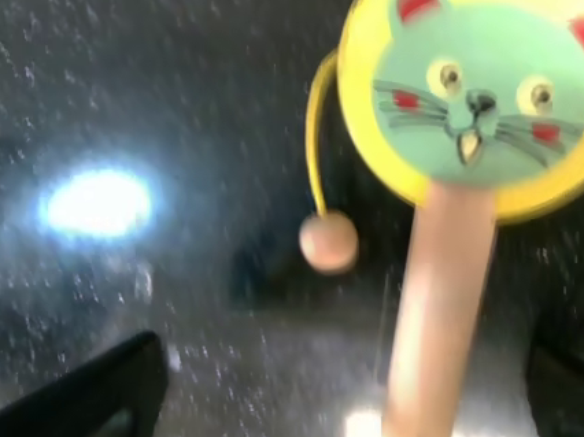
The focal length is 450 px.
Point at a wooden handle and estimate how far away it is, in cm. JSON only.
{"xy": [454, 223], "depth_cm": 7.4}
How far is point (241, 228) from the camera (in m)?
0.101
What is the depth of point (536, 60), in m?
0.066
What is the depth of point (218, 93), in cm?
9.2
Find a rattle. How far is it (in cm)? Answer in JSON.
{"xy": [490, 59], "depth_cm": 6.7}
